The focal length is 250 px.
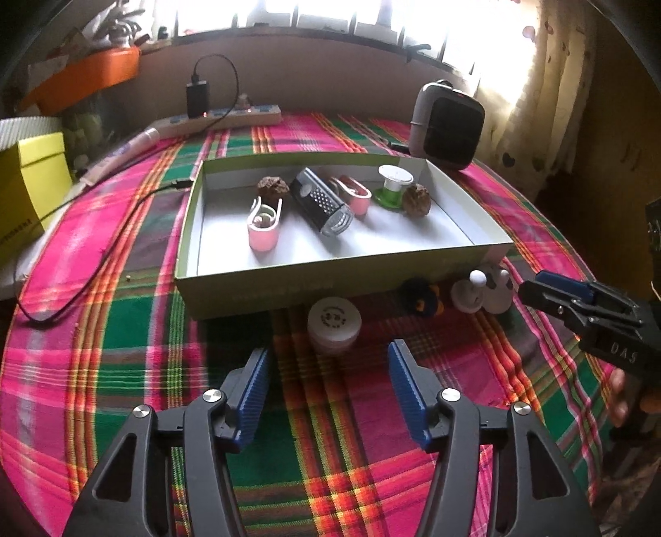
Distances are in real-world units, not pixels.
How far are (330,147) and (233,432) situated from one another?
1.175 ft

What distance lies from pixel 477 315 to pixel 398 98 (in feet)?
2.104

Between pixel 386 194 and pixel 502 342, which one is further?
pixel 386 194

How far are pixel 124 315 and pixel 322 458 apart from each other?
0.472ft

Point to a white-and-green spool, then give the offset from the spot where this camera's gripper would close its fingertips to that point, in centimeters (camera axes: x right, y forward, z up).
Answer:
(394, 188), offset (6.0, 9.2, 12.1)

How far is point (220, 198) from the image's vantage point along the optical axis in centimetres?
20.9

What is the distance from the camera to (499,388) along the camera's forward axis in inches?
5.00

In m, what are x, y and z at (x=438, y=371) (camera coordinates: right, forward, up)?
(0.063, 0.132, -0.053)

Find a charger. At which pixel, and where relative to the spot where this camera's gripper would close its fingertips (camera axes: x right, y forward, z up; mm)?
(198, 100), offset (-232, 188, 352)

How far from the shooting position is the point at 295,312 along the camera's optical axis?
0.147m

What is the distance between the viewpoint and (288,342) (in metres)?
0.134

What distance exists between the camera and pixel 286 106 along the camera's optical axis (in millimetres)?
497

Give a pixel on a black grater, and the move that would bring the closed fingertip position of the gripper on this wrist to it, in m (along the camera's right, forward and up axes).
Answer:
(322,203), offset (-0.005, 0.052, 0.092)

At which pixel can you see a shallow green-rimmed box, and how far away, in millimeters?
[288, 284], 128 millimeters

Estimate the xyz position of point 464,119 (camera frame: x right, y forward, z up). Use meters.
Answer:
(0.200, 0.287, 0.242)

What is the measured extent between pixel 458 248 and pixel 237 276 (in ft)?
0.439

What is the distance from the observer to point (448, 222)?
9.33 inches

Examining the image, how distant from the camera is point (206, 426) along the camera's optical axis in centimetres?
5.9

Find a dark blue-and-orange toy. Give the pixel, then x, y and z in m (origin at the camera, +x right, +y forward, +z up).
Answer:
[421,297], at (0.055, 0.149, -0.010)

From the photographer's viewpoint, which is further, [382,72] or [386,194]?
[382,72]

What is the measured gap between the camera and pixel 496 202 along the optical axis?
1.035 feet

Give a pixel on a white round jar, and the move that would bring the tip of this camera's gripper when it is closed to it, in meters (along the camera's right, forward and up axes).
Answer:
(334, 326), offset (0.002, -0.007, 0.013)
